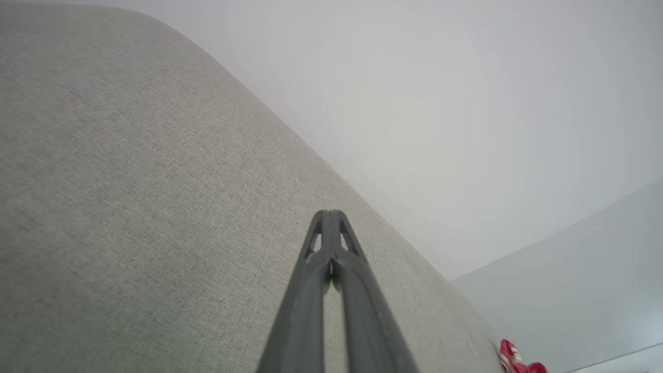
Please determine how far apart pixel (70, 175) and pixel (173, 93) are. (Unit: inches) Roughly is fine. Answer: about 5 in
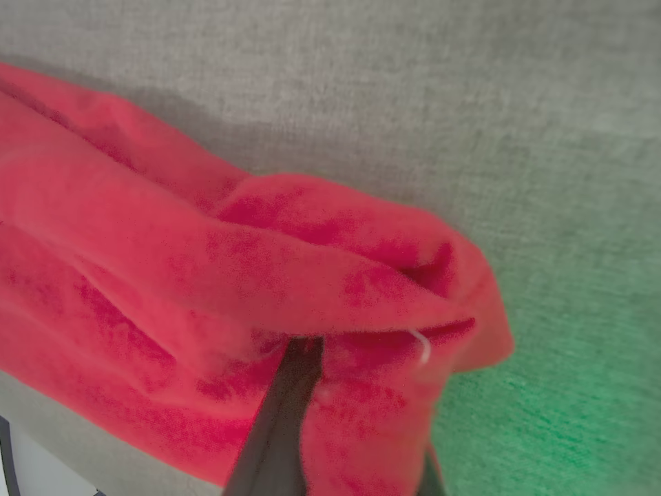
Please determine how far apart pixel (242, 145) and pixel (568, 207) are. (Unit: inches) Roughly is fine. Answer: about 3 in
